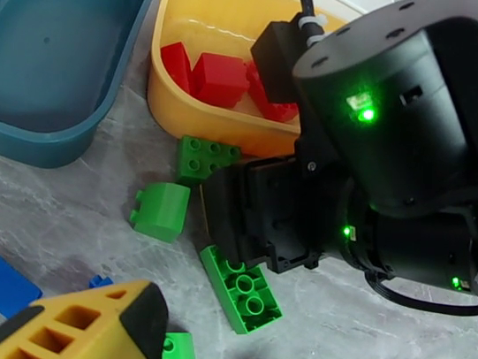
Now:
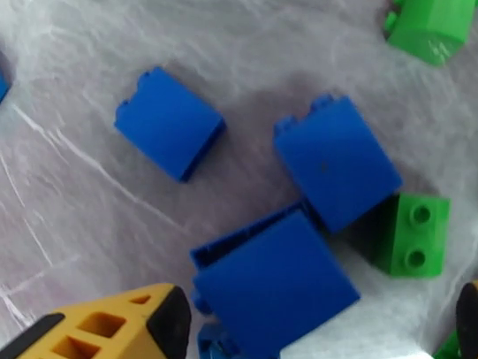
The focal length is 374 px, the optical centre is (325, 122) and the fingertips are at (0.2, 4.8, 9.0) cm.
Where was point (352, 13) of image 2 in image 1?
[109, 209]
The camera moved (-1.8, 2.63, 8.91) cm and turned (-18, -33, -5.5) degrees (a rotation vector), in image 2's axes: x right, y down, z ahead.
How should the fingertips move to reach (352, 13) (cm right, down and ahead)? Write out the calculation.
In image 1: (109, 209)
Lens distortion: too large to triangulate
Depth by eye ≈ 17.6 cm
Right of the camera ≈ 1.3 cm
Down from the camera ≈ -5.3 cm
From the fingertips = (right, down, depth) - fingertips = (1.3, -5.3, 17.6) - (0.2, 4.8, 9.0) = (1.1, -10.1, 8.6) cm
Between the fingers? no
